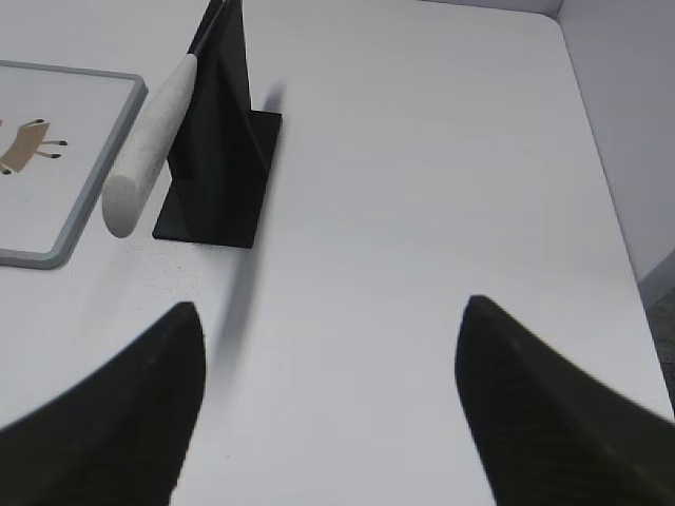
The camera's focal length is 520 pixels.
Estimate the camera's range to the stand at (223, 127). 15.4 inches
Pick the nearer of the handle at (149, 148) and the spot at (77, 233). the handle at (149, 148)
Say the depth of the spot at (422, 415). 13.3 inches
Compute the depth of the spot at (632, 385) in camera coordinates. 14.1 inches
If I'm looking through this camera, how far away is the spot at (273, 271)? 15.6 inches
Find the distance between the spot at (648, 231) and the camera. 16.1 inches
